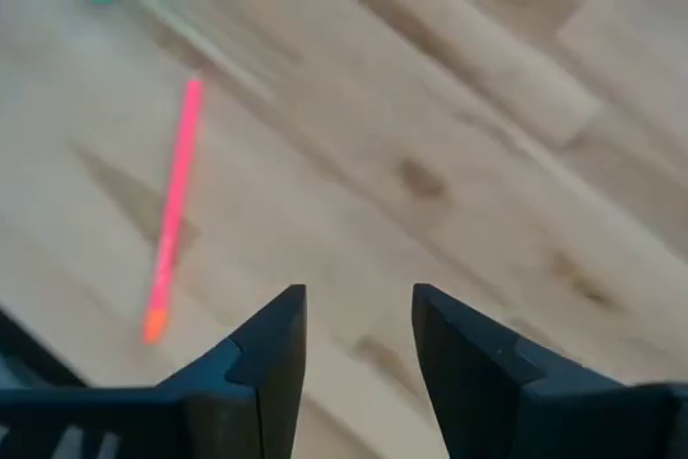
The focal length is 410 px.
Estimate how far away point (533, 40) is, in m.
0.261
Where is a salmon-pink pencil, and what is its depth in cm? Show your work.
Pixel: (157, 314)
Edges: (152, 343), (196, 78)
Apparent span = sqrt((196 - 152)**2 + (343 - 78)**2) = 269 px
True span ~ 18.1 cm
Depth = focal length * true span / apparent span = 410 * 18.1 / 269 = 27.6 cm
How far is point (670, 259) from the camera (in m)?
0.257
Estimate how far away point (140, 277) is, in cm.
28.1
